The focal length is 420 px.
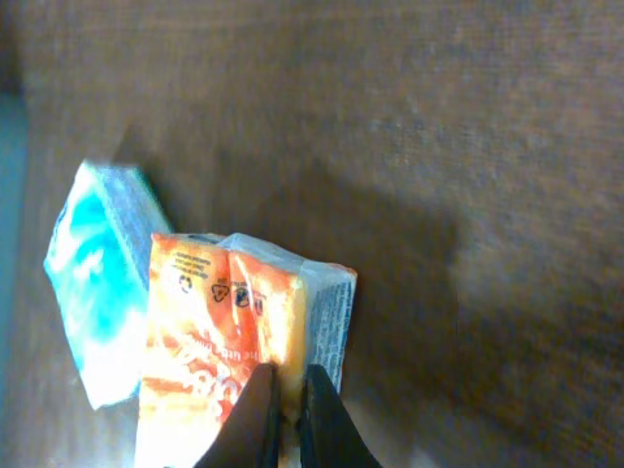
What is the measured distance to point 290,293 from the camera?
8.4 cm

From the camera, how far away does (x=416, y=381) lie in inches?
3.69

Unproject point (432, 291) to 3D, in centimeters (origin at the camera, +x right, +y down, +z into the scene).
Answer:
(2.6, 1.2, 9.2)

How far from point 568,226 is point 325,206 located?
5.4 cm

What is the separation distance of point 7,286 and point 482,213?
1.067ft

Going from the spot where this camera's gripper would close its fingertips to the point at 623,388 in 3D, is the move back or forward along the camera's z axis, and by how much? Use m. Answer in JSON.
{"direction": "back", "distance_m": 0.024}

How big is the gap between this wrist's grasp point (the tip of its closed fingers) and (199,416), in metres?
0.022

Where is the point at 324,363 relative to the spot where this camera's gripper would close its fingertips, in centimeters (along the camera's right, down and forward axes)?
(0.8, -0.5, 0.3)

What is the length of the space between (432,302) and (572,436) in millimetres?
33

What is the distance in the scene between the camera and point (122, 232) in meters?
0.129

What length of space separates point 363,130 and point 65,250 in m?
0.114

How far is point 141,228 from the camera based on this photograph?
0.135 meters

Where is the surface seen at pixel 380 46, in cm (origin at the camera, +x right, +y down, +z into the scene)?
(1.6, -4.5, 10.1)

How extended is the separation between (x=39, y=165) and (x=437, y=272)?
0.873 feet

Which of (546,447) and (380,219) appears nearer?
(546,447)

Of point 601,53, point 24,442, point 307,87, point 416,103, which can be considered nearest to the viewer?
point 601,53

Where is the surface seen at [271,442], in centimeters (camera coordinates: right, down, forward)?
(-0.7, 3.6, 7.3)

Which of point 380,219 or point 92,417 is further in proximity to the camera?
point 92,417

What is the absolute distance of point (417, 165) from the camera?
9.5cm

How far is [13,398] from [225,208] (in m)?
0.269

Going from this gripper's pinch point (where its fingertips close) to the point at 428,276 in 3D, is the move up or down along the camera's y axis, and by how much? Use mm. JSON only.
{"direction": "up", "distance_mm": 25}

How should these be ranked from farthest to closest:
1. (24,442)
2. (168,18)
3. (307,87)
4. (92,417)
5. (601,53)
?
1. (24,442)
2. (92,417)
3. (168,18)
4. (307,87)
5. (601,53)

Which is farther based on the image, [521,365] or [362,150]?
[362,150]

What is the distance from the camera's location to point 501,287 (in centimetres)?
8.3

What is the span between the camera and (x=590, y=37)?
0.074 metres

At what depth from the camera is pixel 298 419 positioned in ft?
0.273

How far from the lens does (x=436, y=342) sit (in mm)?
91
